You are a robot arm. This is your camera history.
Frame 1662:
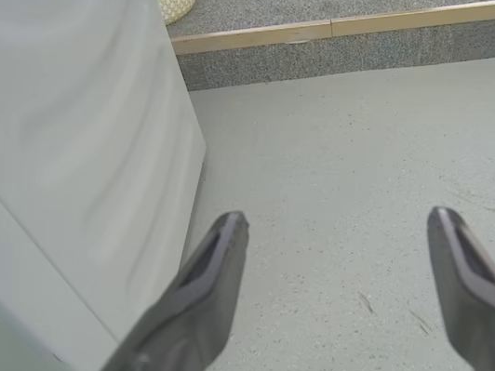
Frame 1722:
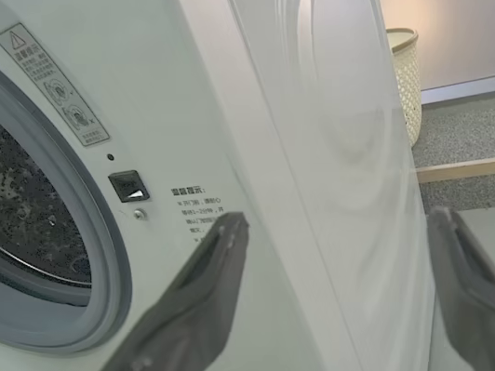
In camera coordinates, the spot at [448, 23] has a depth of 1.093 meters.
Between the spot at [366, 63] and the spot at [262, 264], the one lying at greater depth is the spot at [366, 63].
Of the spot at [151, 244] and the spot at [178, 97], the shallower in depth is the spot at [178, 97].
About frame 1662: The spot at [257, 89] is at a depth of 0.985 meters.
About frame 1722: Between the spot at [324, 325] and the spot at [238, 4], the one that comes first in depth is the spot at [238, 4].
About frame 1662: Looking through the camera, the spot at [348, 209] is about 0.696 meters away.
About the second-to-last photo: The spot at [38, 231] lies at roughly 0.379 meters from the camera.
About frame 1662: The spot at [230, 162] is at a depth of 0.829 meters.
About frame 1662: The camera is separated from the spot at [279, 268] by 0.646 meters.
